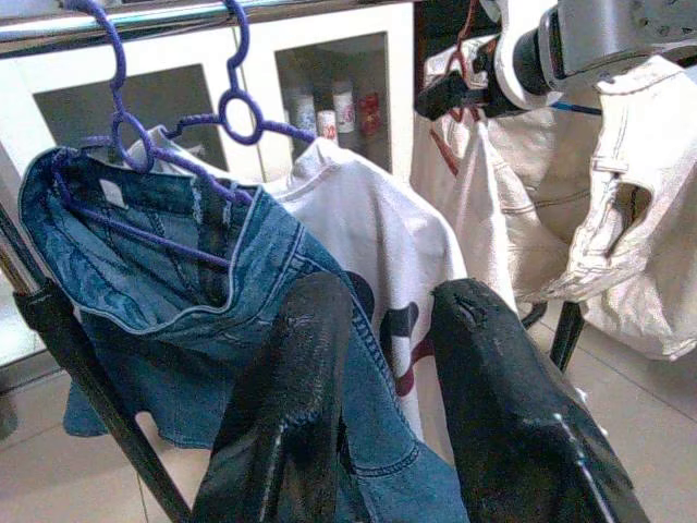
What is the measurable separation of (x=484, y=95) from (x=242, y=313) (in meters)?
0.265

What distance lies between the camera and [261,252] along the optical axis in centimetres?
26.0

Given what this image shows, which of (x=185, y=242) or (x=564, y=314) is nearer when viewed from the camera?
(x=185, y=242)

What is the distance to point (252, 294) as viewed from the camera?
263 millimetres

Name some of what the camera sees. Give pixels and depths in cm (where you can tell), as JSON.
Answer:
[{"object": "white printed T-shirt", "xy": [370, 241], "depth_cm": 33.6}, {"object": "blue denim jeans", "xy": [219, 283]}]

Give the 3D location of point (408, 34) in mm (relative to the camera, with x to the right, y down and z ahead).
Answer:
(110, -434, 837)

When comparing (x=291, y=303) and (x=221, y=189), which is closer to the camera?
(x=291, y=303)

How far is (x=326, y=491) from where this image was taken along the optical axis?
2.69 inches

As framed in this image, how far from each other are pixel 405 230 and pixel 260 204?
0.109 meters

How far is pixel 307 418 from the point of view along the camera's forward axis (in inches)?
2.34

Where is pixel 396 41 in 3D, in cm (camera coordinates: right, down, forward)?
(8.7, -41.9, 83.6)

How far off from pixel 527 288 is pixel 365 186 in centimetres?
47.6

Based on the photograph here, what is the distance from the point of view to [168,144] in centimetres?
34.0

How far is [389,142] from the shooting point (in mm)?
963

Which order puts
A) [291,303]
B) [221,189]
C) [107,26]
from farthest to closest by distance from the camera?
[221,189] → [107,26] → [291,303]

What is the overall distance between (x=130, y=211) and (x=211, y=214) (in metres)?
0.079

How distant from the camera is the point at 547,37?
29.9cm

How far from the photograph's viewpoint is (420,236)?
0.319 meters
